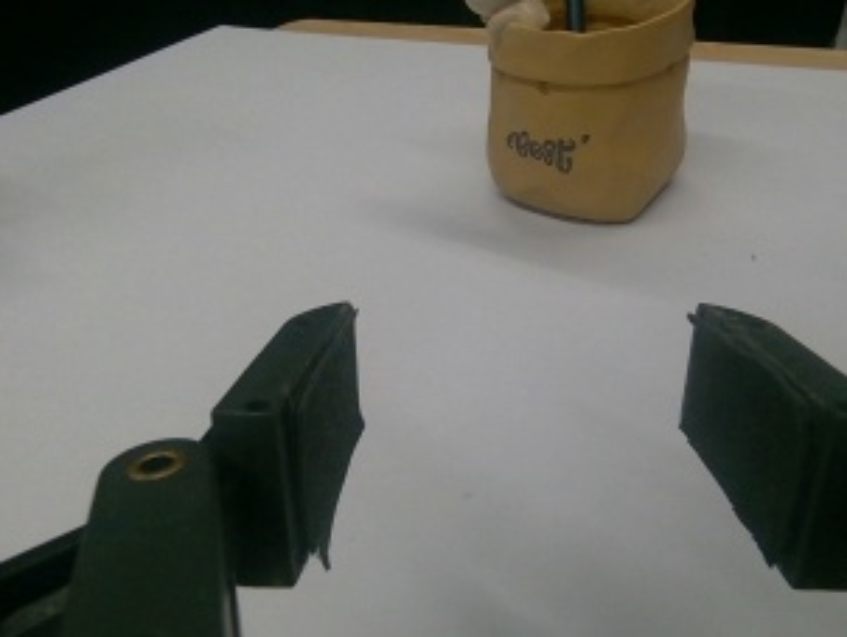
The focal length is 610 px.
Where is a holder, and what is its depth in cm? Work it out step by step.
Location: (590, 108)
Edges: (489, 106), (682, 106)
Size in pixels = 682 - 489 = 193 px
True size: about 7.5 cm
Distance = focal length * true size / size in pixels = 610 * 7.5 / 193 = 23.7 cm
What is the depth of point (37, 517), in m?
0.18
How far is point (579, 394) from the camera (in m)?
0.19
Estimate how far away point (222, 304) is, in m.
0.25
